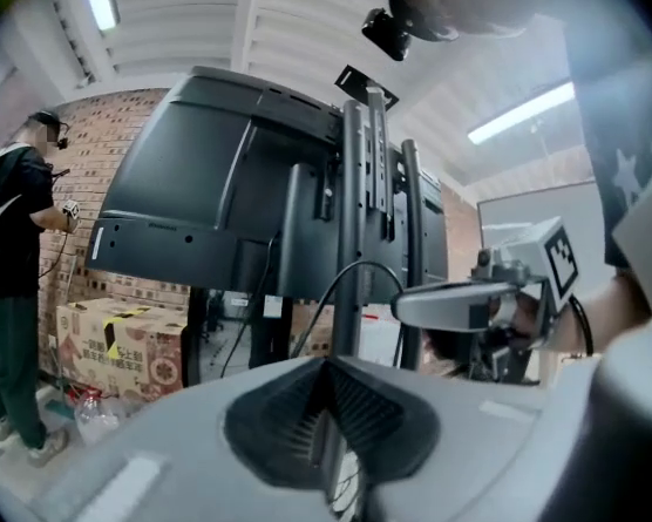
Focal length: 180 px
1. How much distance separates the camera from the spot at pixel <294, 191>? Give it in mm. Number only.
359
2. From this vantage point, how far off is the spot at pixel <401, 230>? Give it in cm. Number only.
50.9
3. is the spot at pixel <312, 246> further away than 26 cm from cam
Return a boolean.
true
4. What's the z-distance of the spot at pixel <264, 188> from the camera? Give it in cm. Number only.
34.6
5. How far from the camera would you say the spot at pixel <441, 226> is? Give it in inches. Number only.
27.9
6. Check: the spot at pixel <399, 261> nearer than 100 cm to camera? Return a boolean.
true
